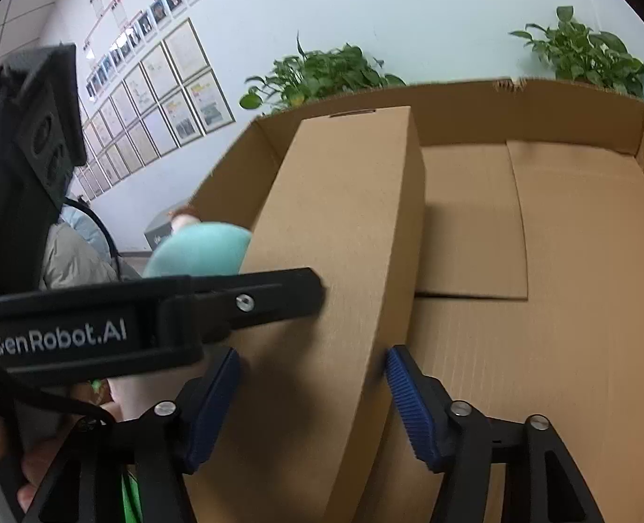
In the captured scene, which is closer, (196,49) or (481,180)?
(481,180)

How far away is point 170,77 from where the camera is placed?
1436 millimetres

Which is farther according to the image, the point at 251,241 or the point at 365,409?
the point at 251,241

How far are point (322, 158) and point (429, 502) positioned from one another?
0.201 metres

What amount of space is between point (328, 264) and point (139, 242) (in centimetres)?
333.6

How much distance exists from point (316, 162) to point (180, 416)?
14.9 centimetres

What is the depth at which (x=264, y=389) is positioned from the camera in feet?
0.353

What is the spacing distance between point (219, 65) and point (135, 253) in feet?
7.984

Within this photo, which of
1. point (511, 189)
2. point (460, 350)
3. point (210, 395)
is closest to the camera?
point (210, 395)

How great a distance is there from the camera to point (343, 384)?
100mm

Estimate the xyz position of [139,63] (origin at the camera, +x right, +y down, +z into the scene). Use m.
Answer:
(-1.296, -1.459, 1.402)

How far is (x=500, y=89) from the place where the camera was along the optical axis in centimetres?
20.3

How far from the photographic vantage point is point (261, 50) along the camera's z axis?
1.138 metres

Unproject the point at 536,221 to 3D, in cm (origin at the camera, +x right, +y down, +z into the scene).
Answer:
(16.2, -3.2, 17.3)

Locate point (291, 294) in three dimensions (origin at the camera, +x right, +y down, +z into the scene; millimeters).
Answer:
(-11, 12, 105)

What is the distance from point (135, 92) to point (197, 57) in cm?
75.8

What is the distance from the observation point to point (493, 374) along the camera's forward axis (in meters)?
0.131

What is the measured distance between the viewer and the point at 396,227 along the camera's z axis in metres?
0.129

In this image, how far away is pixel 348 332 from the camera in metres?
0.110

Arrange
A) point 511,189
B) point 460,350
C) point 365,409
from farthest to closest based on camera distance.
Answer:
point 511,189 → point 460,350 → point 365,409

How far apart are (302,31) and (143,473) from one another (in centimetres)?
144.1

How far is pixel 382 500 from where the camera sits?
0.108 m

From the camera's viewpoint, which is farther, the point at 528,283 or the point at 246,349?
the point at 528,283
